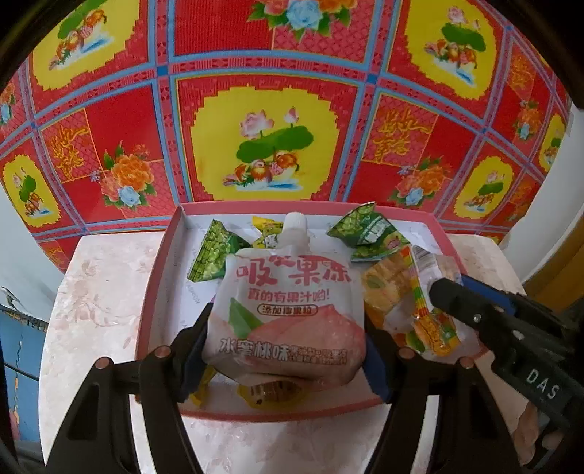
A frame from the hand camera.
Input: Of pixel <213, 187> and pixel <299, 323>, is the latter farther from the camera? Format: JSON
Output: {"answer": false}
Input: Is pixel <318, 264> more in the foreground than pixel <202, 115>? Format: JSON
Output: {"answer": true}
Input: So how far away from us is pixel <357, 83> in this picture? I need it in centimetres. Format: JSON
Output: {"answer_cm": 12.3}
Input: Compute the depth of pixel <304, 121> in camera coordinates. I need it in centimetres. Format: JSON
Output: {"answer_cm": 14.7}
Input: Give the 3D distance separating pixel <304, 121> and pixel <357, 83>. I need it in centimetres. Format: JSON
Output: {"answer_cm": 5.1}
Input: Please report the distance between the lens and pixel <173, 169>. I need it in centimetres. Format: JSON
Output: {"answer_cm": 16.4}
